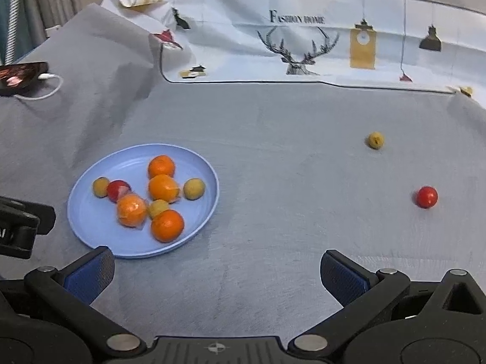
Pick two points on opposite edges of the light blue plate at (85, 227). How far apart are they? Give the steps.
Real span ≈ 19.9 cm
Edge pixels: (69, 224), (217, 178)
Span in the image = √((217 − 69)² + (224 − 178)²) = 155 px
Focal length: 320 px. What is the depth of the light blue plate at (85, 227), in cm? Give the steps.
Distance from the camera = focal length × real span ÷ span in the image = 320 × 19.9 ÷ 155 = 41.1 cm
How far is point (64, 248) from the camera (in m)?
0.351
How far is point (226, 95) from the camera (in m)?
0.621
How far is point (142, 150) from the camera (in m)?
0.469
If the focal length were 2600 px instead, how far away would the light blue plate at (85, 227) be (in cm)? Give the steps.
Distance from the camera = focal length × real span ÷ span in the image = 2600 × 19.9 ÷ 155 = 333.8 cm
